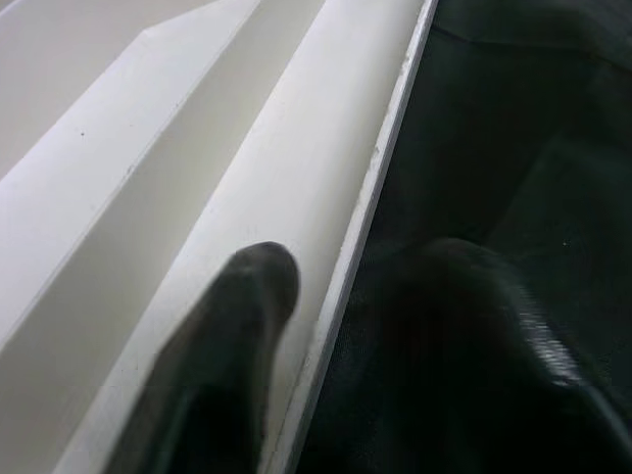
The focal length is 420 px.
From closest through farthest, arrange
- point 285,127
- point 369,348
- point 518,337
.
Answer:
1. point 518,337
2. point 369,348
3. point 285,127

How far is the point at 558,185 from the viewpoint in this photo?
0.423 ft

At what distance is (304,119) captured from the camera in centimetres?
17.5

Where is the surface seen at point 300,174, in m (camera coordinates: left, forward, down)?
(0.006, 0.159, -0.024)

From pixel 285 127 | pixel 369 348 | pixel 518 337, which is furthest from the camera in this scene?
pixel 285 127

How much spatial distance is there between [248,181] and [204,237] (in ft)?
0.097

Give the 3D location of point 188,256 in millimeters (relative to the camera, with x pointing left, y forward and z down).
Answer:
(44, 143, 7)

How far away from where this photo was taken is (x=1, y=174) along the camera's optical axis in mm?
183

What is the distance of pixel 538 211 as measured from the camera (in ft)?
0.400

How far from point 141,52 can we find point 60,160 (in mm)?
84

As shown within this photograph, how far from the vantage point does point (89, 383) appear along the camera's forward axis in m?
0.114

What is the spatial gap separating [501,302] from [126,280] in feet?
0.352

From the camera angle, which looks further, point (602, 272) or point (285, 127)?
point (285, 127)

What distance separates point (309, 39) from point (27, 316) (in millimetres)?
174

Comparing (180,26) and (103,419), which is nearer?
(103,419)

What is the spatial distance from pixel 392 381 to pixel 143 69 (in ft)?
0.672

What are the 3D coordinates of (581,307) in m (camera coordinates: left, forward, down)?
(-0.067, 0.103, 0.018)

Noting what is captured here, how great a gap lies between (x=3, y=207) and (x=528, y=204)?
196mm

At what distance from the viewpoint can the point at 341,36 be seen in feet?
0.662

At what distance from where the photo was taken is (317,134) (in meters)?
0.169

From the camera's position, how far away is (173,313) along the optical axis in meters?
0.125

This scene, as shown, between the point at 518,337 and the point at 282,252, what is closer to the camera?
the point at 518,337

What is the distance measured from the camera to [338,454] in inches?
3.53
